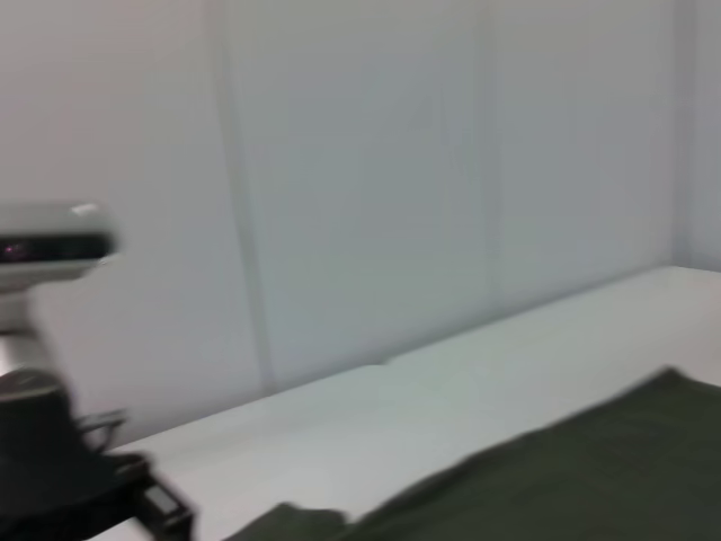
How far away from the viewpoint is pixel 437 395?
0.825 meters

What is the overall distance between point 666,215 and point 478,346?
0.451 metres

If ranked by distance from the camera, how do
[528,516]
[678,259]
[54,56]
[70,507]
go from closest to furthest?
[70,507] < [528,516] < [54,56] < [678,259]

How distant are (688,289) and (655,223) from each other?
5.60 inches

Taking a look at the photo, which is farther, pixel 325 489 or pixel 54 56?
pixel 54 56

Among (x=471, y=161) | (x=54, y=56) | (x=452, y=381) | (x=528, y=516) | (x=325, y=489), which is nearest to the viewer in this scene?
(x=528, y=516)

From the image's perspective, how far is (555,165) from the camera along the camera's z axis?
3.446 ft

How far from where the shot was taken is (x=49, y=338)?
0.801m

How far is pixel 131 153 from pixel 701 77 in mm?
876

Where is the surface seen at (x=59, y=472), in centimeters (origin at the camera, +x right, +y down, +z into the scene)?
(-14.8, 9.6, 33.2)

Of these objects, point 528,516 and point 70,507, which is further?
point 528,516

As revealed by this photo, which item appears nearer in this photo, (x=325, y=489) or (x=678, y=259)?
(x=325, y=489)

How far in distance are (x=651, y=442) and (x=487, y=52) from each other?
573 millimetres

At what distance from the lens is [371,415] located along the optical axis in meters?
0.796

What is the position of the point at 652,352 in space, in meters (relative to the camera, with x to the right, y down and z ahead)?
(0.355, 0.098, 0.854)

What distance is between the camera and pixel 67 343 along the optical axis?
2.662 feet

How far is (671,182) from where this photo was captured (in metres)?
1.154

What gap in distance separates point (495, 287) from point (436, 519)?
0.528m

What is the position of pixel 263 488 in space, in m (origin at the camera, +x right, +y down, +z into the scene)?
(-0.102, 0.211, 0.674)

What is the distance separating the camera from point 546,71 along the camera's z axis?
100.7cm

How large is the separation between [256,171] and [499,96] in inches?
14.71

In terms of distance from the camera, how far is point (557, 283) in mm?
1101

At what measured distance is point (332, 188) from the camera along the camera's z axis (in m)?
0.910
